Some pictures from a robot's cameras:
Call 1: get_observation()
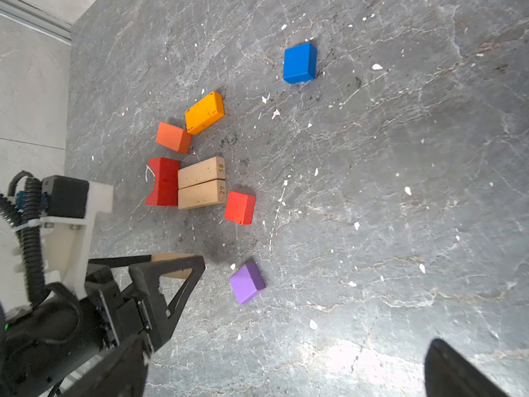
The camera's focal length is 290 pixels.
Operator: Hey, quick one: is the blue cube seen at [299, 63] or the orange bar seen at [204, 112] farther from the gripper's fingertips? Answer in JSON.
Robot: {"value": "orange bar"}
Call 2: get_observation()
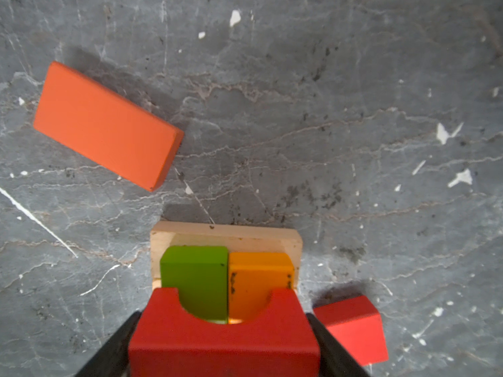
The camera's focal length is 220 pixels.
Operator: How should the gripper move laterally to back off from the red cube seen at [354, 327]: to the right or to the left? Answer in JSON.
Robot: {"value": "left"}
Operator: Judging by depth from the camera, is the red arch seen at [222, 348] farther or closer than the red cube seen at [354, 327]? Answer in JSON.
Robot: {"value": "closer"}
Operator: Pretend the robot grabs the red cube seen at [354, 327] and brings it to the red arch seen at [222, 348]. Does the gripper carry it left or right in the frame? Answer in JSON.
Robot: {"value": "left"}
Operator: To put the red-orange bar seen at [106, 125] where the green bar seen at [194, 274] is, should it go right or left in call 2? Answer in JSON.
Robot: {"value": "right"}
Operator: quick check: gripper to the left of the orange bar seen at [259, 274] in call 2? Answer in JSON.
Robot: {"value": true}
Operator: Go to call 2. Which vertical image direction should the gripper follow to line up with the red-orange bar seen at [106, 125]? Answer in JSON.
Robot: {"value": "up"}
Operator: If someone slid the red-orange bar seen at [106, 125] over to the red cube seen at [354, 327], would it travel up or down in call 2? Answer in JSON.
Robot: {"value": "down"}
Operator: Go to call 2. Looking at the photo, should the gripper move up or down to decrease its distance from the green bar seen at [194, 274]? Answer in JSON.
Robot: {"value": "up"}
